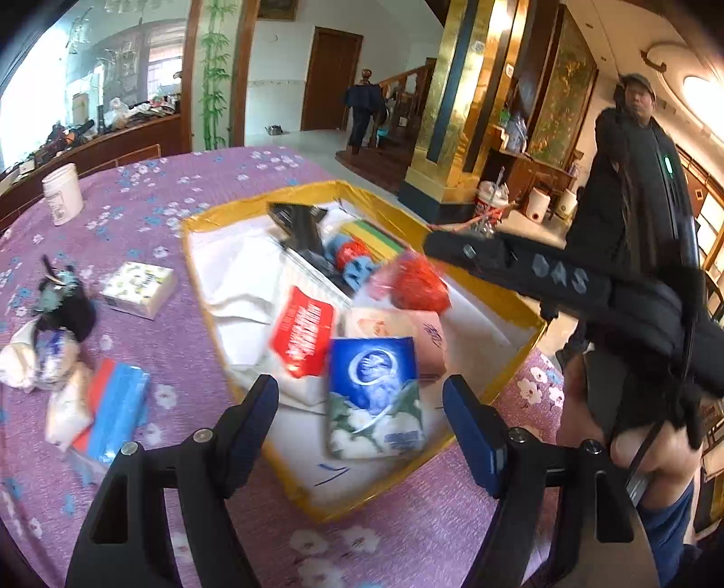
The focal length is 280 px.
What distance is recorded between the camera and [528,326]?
8.74 inches

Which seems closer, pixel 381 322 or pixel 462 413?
pixel 462 413

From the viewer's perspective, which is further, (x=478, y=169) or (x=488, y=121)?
(x=478, y=169)

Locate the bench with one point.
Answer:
(139, 156)

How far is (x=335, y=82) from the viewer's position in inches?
145.18

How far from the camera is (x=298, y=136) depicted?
12.470 ft

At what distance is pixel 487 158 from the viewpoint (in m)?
1.928

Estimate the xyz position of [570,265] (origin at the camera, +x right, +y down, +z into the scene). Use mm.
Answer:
(71, -13, 74)

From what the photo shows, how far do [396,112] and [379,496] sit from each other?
12.936ft

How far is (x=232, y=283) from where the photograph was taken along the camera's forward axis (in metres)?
0.208

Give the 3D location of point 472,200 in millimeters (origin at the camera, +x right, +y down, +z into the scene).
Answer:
(984, -920, 2195)

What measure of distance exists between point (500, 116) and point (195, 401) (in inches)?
99.03

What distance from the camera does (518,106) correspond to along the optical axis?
1.995 meters

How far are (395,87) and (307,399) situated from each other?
3703 mm

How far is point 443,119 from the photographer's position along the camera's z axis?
5.545 feet

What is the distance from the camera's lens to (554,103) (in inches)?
80.93

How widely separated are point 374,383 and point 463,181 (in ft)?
7.412

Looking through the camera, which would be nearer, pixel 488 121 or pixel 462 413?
pixel 462 413
